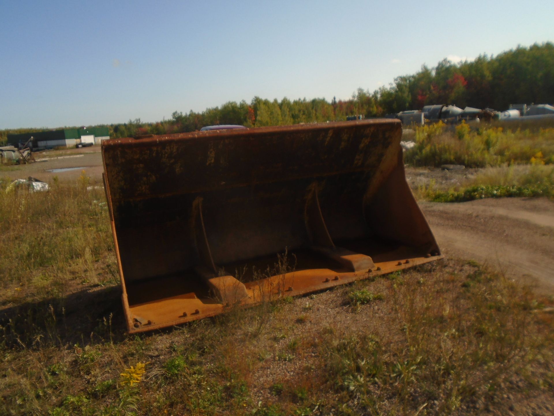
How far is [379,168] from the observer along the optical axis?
16.8ft

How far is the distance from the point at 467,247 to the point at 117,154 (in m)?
4.13

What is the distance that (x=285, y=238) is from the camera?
5062mm

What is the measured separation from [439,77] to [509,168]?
4418cm

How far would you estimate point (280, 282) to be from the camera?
4074 mm

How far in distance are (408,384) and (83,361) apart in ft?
7.49

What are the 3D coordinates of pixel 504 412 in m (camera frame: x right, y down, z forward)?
(1.24, 1.11, 2.35)

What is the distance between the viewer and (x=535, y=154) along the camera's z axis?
12703mm

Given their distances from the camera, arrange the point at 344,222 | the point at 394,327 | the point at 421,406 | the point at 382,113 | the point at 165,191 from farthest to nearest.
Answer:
the point at 382,113, the point at 344,222, the point at 165,191, the point at 394,327, the point at 421,406

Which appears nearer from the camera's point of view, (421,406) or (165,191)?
(421,406)

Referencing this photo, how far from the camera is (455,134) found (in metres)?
15.1

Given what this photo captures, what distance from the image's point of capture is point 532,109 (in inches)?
1123

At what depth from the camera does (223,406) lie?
2588 millimetres

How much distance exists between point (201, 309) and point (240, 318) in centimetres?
36

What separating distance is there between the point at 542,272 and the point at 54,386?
178 inches

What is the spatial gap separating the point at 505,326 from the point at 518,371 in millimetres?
354

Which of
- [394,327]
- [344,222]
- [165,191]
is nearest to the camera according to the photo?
[394,327]

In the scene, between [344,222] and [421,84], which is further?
[421,84]

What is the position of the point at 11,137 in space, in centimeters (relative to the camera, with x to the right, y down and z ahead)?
(-3487, -931, 5681)

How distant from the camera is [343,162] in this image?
4918 millimetres

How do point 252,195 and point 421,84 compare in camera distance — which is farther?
point 421,84

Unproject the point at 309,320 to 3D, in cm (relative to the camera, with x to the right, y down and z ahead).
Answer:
(26, 93, 356)

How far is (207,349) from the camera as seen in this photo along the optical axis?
10.4 ft
